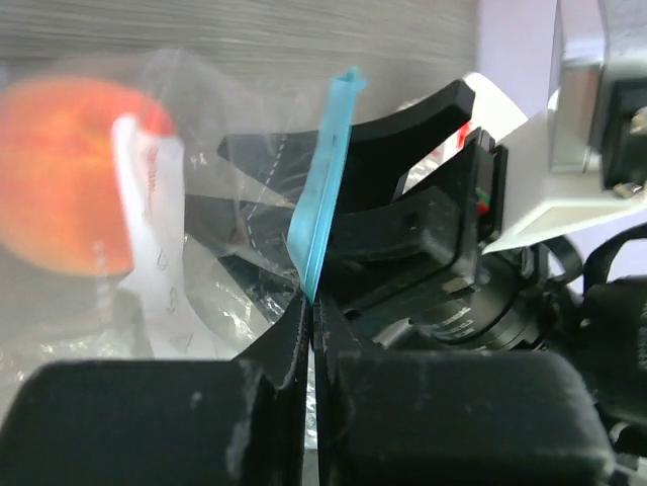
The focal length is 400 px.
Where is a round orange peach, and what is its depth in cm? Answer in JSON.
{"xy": [62, 215], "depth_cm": 19.3}
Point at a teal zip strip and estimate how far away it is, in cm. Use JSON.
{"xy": [308, 232], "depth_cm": 13.7}
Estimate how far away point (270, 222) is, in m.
0.16
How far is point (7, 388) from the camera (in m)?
0.19
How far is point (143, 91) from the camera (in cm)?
21.9
